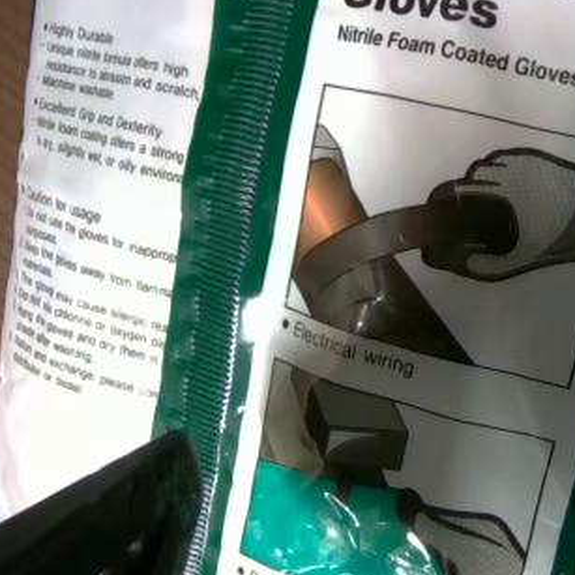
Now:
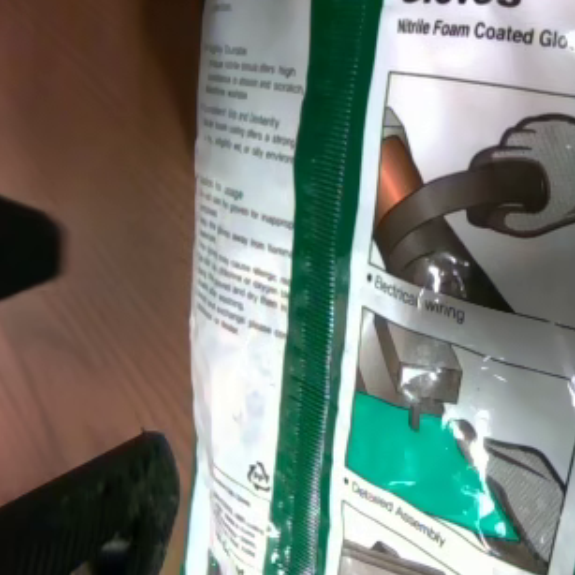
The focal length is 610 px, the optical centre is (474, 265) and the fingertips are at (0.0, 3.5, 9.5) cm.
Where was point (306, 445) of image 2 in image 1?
[183, 531]
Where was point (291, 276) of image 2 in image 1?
[169, 320]
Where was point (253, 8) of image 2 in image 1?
out of view
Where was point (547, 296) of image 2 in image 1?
[512, 346]
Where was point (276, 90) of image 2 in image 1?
[158, 92]
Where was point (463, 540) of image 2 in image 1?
out of view
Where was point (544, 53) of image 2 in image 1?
[520, 82]
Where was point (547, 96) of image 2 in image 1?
[522, 129]
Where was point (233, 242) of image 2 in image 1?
[81, 276]
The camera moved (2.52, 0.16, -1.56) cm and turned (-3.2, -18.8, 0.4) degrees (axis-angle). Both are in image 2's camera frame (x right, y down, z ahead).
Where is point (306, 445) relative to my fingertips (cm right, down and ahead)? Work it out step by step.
In image 1: (183, 531)
Lens distortion: small
With the camera's turn undone = (183, 531) rotated by (3.2, 18.8, -0.4) degrees = (407, 471)
Shift in x = 407 - 306 = 101 px
Pixels from centre = 407 - 474 = -67 px
Depth = (focal length · move right - pixels from centre · move ahead) / shift = (610 · 2.52 - (-67) · (-1.56)) / 101 = (1537.2 - 104.52) / 101 = 1432.68 / 101 = 14.2 cm
Right of the camera = (x - centre x) · depth / focal length = (306 - 474) · 14.2 / 610 = -3.9 cm
Down from the camera = (y - centre y) · depth / focal length = (445 - 265) · 14.2 / 610 = 4.2 cm
Offset = (right, down, depth) - fingertips = (-3.9, 4.2, 14.2) - (0.0, 3.5, 9.5) = (-3.9, 0.7, 4.7) cm
Is that point where the fingertips would close? no
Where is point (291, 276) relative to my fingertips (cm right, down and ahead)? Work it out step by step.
In image 1: (169, 320)
Lens distortion: small
With the camera's turn undone = (169, 320) rotated by (3.2, 18.8, -0.4) degrees = (392, 283)
Shift in x = 392 - 291 = 101 px
Pixels from centre = 392 - 474 = -82 px
Depth = (focal length · move right - pixels from centre · move ahead) / shift = (610 · 2.52 - (-82) · (-1.56)) / 101 = (1537.2 - 127.92) / 101 = 1409.28 / 101 = 14.0 cm
Right of the camera = (x - centre x) · depth / focal length = (291 - 474) · 14.0 / 610 = -4.2 cm
Down from the camera = (y - centre y) · depth / focal length = (276 - 265) · 14.0 / 610 = 0.3 cm
Offset = (right, down, depth) - fingertips = (-4.2, 0.3, 14.0) - (0.0, 3.5, 9.5) = (-4.2, -3.2, 4.5) cm
Is that point where the fingertips would close? no
